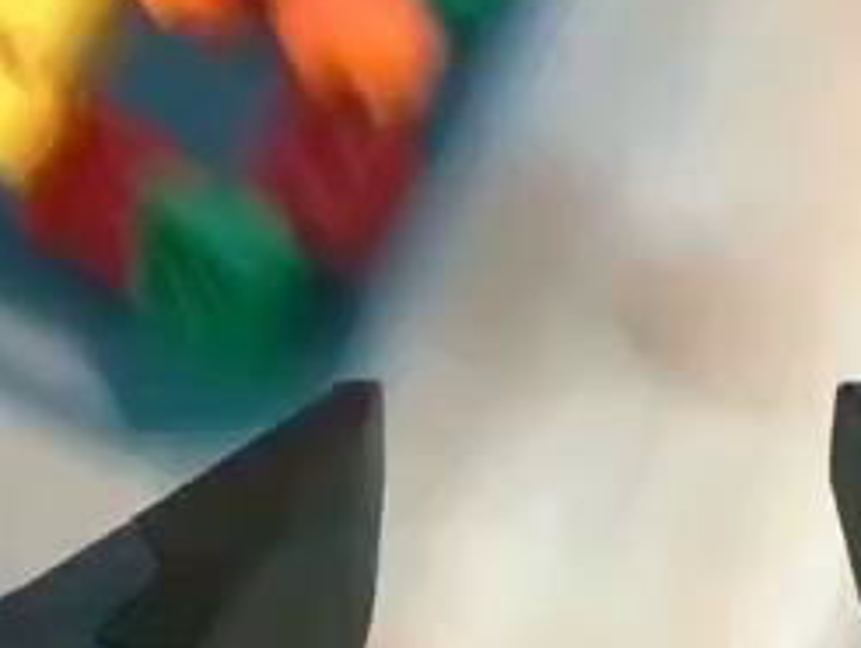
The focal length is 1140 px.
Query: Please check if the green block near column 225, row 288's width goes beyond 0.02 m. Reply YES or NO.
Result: YES.
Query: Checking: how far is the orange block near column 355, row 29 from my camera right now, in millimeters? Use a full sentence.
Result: The distance from the camera to the orange block near column 355, row 29 is 247 mm.
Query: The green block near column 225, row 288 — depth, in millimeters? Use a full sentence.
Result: In this image, the depth of the green block near column 225, row 288 is roughly 256 mm.
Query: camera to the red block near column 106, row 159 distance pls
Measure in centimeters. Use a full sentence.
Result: Seen from the camera, the red block near column 106, row 159 lies at a depth of 25.6 cm.
